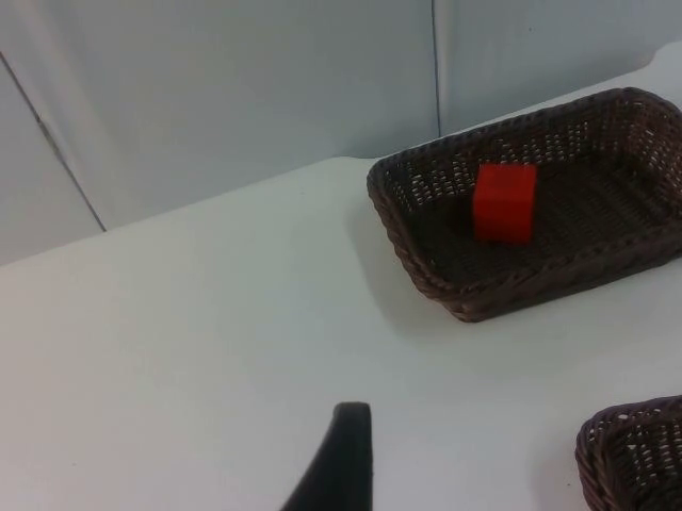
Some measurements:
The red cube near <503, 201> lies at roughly 55.3 cm from the camera.
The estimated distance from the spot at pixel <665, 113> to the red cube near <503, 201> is 18.7 cm.
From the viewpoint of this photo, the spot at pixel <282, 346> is 57.2 cm away.
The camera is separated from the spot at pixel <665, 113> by 60.3 cm.
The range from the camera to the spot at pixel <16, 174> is 63.6 cm.
